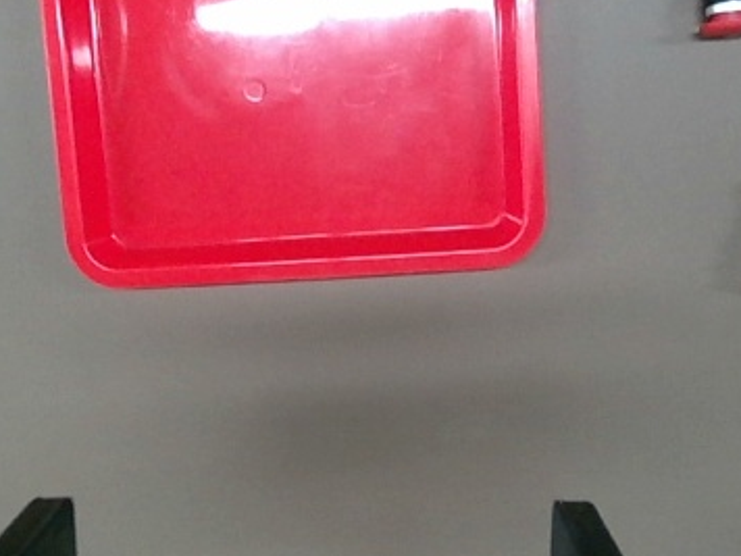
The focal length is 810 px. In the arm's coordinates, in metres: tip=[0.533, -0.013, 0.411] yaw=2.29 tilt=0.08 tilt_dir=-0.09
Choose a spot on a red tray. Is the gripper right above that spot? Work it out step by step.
Red tray: at (292, 67)
Going straight down, the gripper lands at: (385, 217)
Offset right in the picture ≈ -0.063 m
Offset up in the picture ≈ 0.107 m
Picture right, in the arm's axes = (cos(yaw), sin(yaw)) = (cos(2.29), sin(2.29)) = (-0.659, 0.752)
Picture up, in the arm's axes = (-sin(yaw), cos(yaw)) = (-0.752, -0.659)
Move = offset right · picture right + offset up · picture up = -0.063 · (-0.659, 0.752) + 0.107 · (-0.752, -0.659) = (-0.039, -0.118) m
Goal = tip + move = (0.533, -0.013) + (-0.039, -0.118) = (0.494, -0.131) m
Length of the move = √((-0.039)² + (-0.118)²) = 0.124 m
Lined up (within 0.02 m)? 0.124 ≥ 0.02, so no
